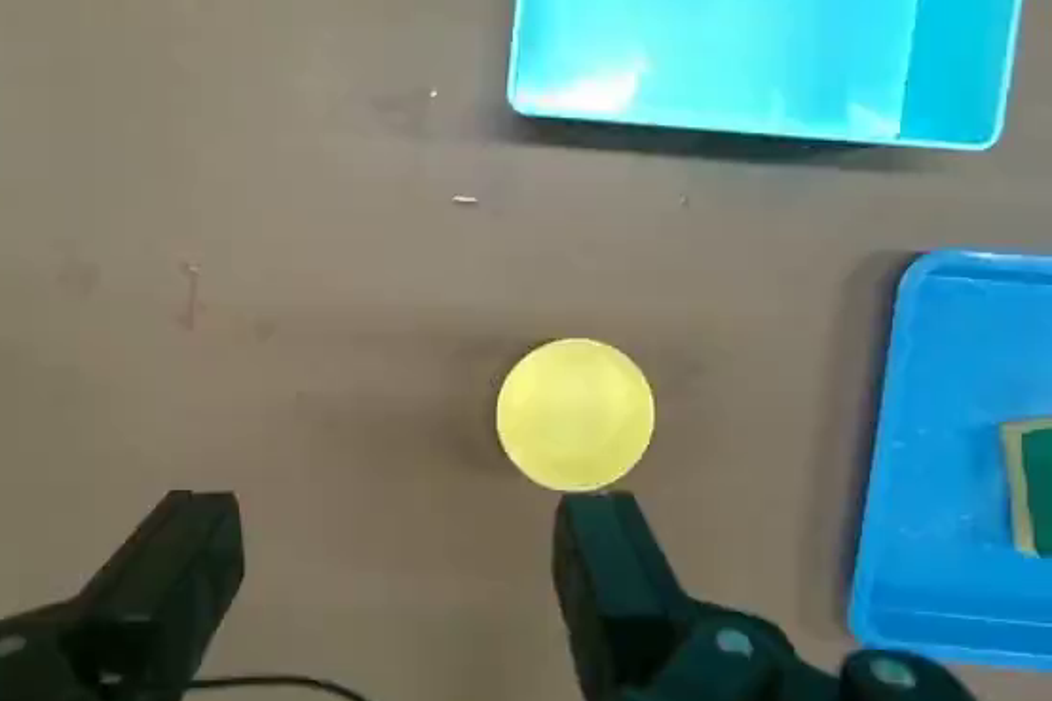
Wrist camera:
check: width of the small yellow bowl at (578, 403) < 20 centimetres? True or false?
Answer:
true
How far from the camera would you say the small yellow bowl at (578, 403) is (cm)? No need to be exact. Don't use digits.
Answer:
fifty-eight centimetres
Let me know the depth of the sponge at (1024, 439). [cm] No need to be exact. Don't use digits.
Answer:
fifty-seven centimetres
